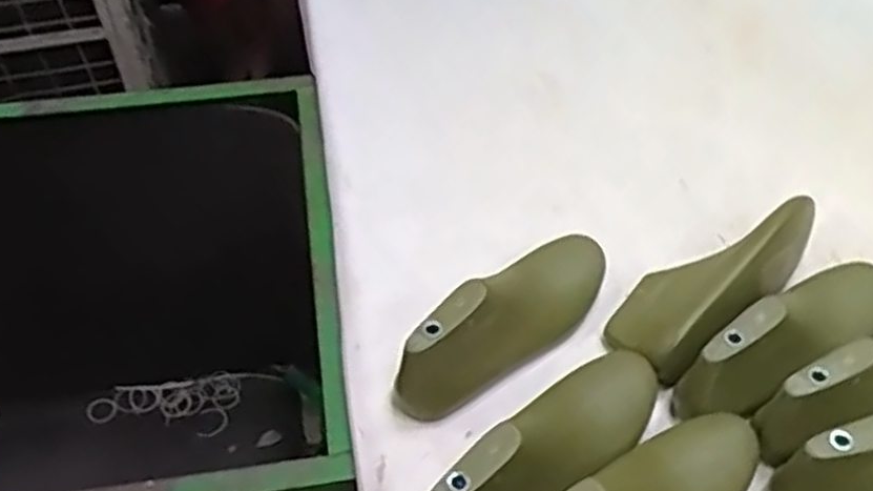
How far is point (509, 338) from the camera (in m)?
0.683
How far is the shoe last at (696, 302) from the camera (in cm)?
76.6
